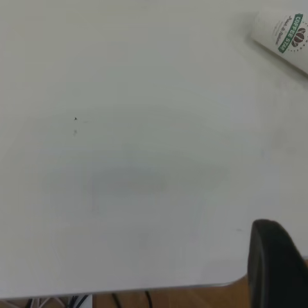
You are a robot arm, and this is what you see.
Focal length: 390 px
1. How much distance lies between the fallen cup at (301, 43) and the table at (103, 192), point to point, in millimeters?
around 339 mm
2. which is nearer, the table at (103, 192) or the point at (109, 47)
the table at (103, 192)
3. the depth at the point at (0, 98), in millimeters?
around 585 mm
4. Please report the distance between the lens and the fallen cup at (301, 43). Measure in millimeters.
around 550 mm
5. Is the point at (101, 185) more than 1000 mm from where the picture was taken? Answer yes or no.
no
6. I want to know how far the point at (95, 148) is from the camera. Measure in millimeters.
around 547 mm
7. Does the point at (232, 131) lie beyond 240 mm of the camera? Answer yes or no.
yes
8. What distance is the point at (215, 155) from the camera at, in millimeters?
around 542 mm
